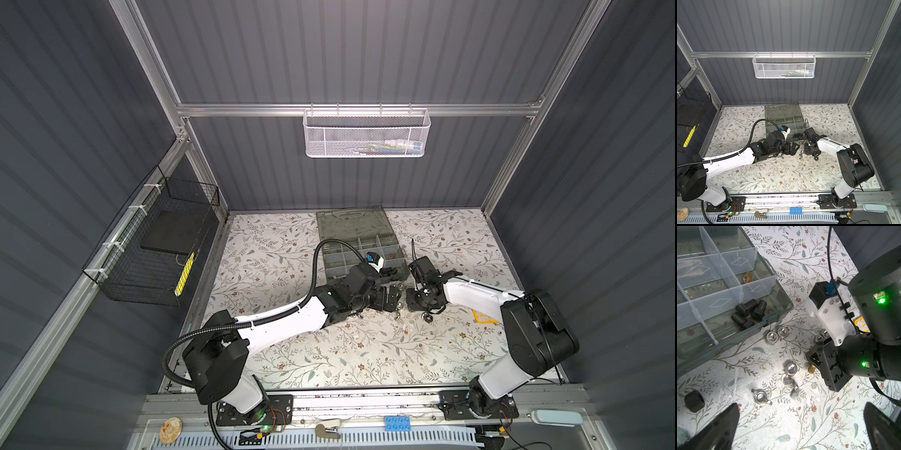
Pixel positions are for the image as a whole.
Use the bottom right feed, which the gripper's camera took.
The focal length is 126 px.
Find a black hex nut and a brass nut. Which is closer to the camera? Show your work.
Black hex nut: at (694, 401), depth ≈ 16.7 cm
Brass nut: at (747, 277), depth ≈ 26.0 cm
Depths: 16.7 < 26.0
Answer: black hex nut
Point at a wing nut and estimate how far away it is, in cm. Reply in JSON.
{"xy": [760, 396], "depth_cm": 22.1}
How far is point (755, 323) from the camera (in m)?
0.26
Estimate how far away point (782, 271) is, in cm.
33.4
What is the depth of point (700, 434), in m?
0.07
